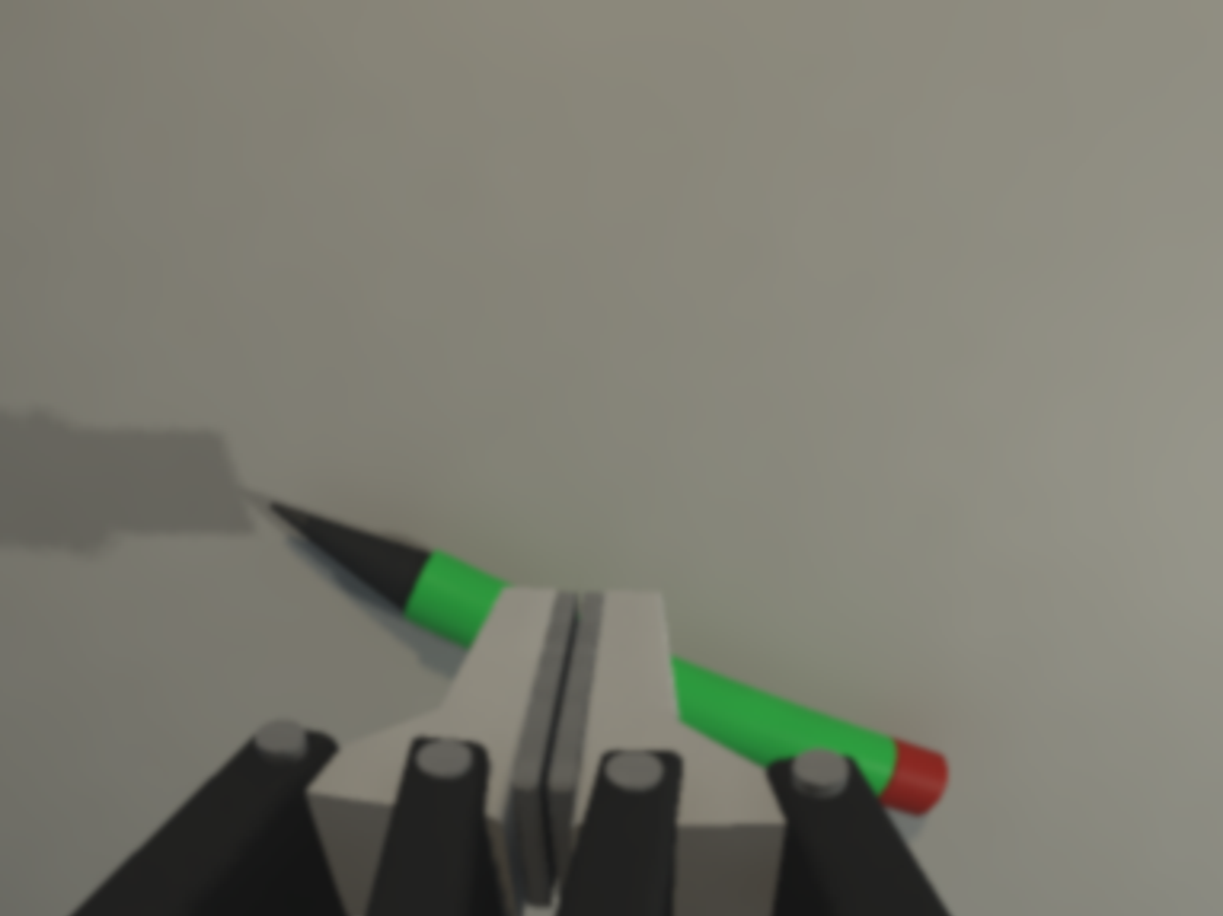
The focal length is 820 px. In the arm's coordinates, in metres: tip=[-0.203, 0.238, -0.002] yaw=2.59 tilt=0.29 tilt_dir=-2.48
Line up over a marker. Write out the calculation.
Marker: pixel (700, 694)
Spot straight below the gripper: (582, 555)
Gap right in the picture ≈ 0.022 m
Gap up in the picture ≈ -0.024 m
Picture right, in the arm's axes = (cos(yaw), sin(yaw)) = (cos(2.59), sin(2.59)) = (-0.852, 0.524)
Picture up, in the arm's axes = (-sin(yaw), cos(yaw)) = (-0.524, -0.852)
Move = gap right · picture right + gap up · picture up = 0.022 · (-0.852, 0.524) + (-0.024) · (-0.524, -0.852) = (-0.006, 0.032) m
Goal = tip + move = (-0.203, 0.238) + (-0.006, 0.032) = (-0.209, 0.270) m
Length of the move = √((-0.006)² + 0.032²) = 0.033 m
Lined up already (within 0.02 m)? 0.033 ≥ 0.02, so no
